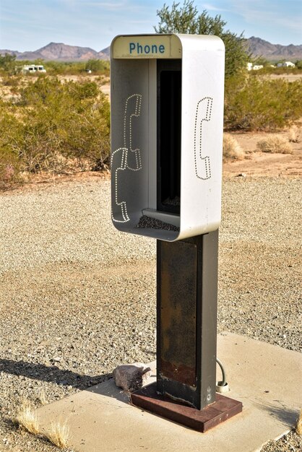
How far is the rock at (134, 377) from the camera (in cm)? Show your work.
Endpoints: (113, 370), (150, 370)
Actual size ≈ 27.3 cm
Size in the image = 150 - 113 = 37 px
Focal length ≈ 760 px
Depth = focal length × actual size / size in the image = 760 × 27.3 / 37 = 560.8 cm
